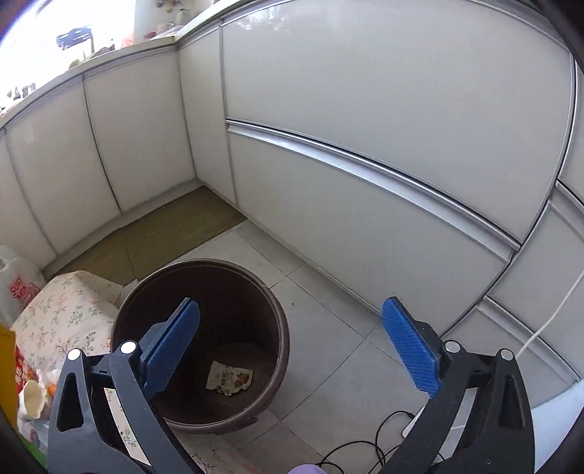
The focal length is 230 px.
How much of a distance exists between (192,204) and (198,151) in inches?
10.14

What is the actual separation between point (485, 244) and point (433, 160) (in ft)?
0.470

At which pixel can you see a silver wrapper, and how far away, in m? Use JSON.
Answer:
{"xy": [229, 376], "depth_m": 0.438}

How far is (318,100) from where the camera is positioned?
341 millimetres

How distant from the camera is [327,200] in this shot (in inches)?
17.85

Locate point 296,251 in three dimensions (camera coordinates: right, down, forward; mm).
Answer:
(13, 38, 647)

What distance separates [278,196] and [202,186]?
2.275 feet

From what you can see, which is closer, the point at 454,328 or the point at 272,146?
the point at 454,328

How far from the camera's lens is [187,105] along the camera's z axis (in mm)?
736

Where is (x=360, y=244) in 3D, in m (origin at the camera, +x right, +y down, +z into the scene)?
(0.138, 0.012, 0.443)

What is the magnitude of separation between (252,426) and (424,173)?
23.12 inches

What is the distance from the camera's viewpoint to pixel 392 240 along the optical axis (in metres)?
0.375

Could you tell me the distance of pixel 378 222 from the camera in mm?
383

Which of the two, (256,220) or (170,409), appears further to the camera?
(256,220)

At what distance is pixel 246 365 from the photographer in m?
0.469

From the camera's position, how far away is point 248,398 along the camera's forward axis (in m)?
0.401

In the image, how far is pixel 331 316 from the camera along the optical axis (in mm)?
585

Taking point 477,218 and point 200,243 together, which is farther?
point 200,243

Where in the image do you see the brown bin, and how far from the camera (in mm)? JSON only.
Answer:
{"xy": [270, 310], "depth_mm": 299}
